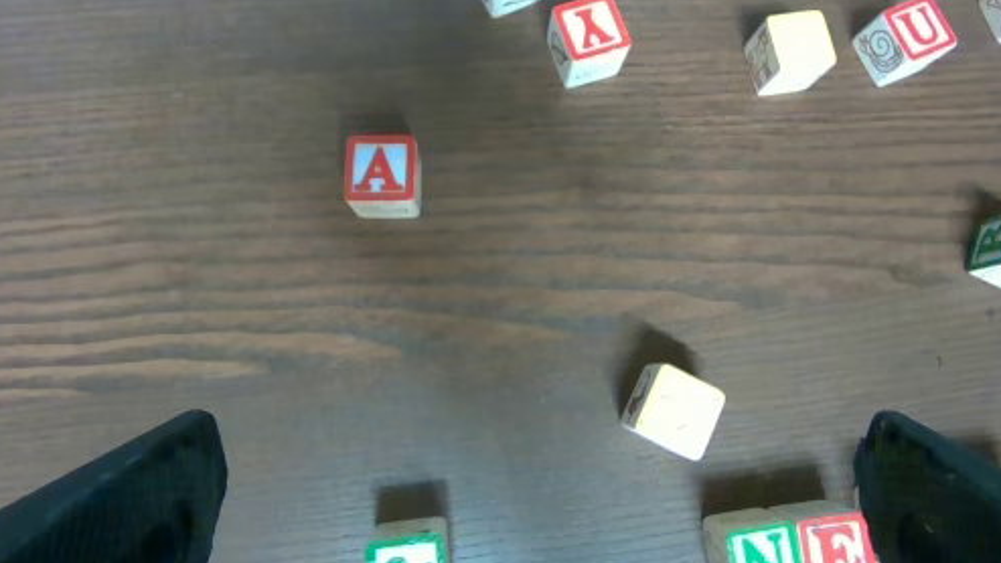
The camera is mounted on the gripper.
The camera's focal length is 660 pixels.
hey which is further back, the pale cube at (789, 51) or the block at (677, 401)
Format: JSON
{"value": "pale cube"}

Would the block at (677, 401) go between two walls 60 millimetres apart? Format: JSON
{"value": true}

